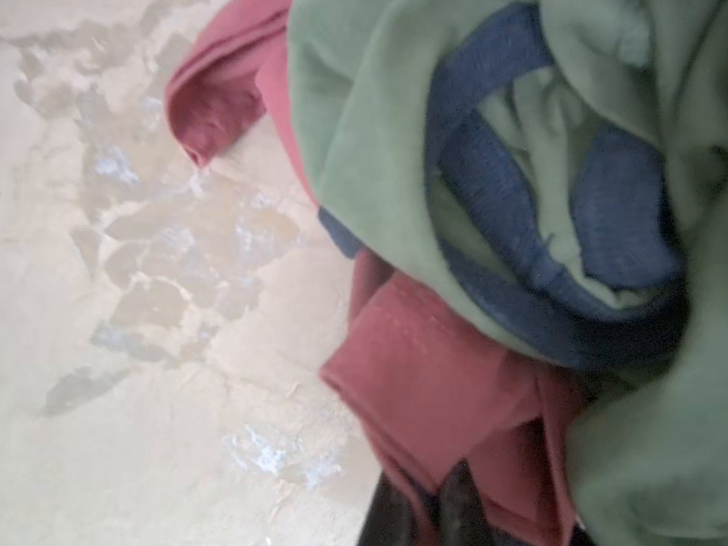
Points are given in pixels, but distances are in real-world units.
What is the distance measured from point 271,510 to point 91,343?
0.318ft

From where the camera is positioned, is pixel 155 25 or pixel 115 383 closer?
pixel 115 383

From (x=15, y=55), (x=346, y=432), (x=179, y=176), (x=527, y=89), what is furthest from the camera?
(x=15, y=55)

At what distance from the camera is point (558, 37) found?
77mm

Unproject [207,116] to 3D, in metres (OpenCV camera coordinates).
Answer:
(-0.065, -0.064, 0.187)

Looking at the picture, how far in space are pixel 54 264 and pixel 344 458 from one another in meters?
0.15

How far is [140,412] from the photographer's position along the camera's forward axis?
0.600ft

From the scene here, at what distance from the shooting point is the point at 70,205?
0.667 ft

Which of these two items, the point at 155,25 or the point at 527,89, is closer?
the point at 527,89

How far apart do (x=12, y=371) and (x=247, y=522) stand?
11.2 centimetres

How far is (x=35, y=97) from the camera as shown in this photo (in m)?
0.22

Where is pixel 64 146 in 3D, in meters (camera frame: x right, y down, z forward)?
(-0.135, -0.056, 0.209)

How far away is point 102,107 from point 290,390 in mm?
153

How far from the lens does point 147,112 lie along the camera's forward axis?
8.10 inches

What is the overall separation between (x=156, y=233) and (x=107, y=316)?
36 mm

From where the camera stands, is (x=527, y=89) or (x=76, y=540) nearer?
(x=527, y=89)

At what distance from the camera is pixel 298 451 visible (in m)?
0.17

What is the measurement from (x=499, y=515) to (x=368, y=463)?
0.07 metres

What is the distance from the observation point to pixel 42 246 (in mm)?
202

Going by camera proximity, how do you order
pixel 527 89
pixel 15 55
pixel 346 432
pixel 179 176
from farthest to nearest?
1. pixel 15 55
2. pixel 179 176
3. pixel 346 432
4. pixel 527 89

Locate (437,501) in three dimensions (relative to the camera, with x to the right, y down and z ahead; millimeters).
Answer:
(15, 42, 86)

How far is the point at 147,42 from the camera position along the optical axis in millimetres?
213

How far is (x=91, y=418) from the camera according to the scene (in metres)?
0.19
